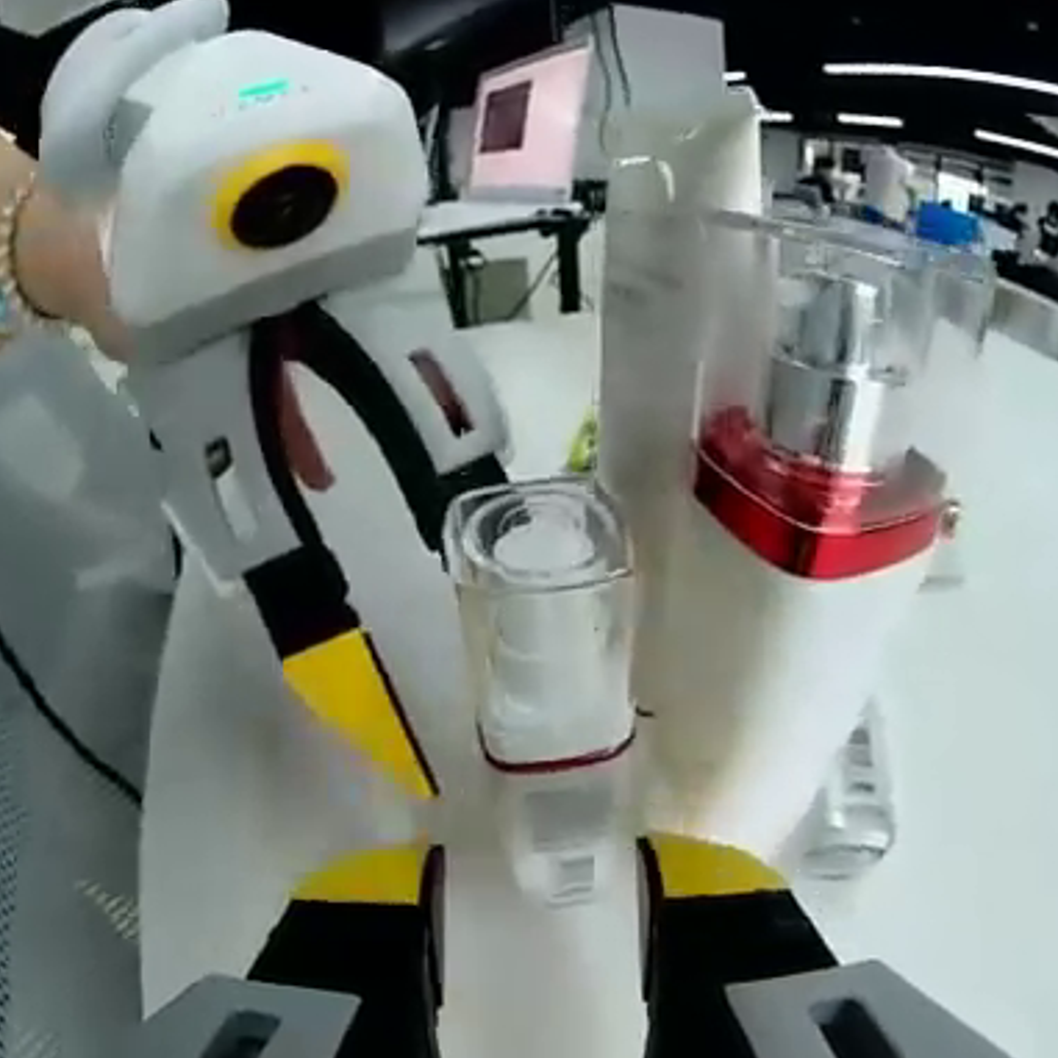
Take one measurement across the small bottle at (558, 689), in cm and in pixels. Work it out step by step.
Real size ≈ 2.6 cm
Endpoints: (475, 705), (628, 676)
Apparent size = √((628 - 475)² + (705 - 676)²) = 156 px
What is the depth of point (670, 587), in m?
0.114
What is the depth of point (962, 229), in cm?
169.9
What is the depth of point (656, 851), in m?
0.102
